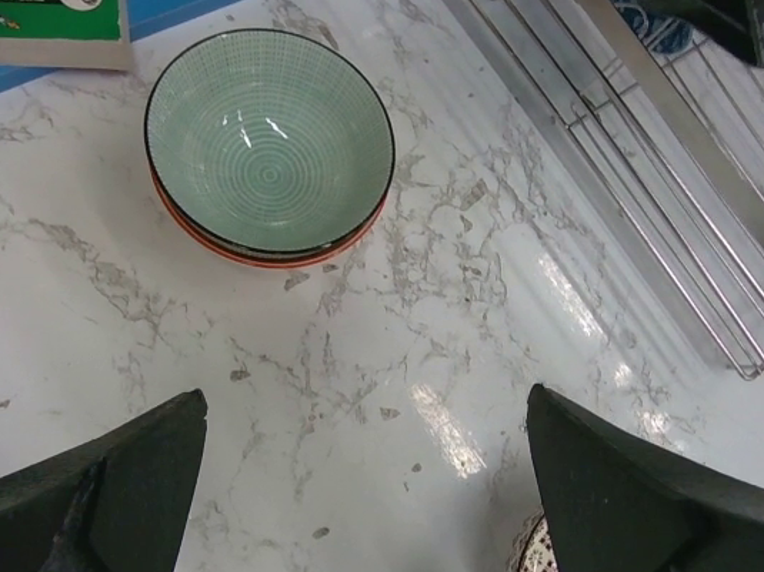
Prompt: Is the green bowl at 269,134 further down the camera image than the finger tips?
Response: No.

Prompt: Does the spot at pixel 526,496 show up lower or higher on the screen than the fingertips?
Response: Lower.

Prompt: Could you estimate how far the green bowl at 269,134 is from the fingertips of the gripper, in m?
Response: Roughly 0.198 meters.

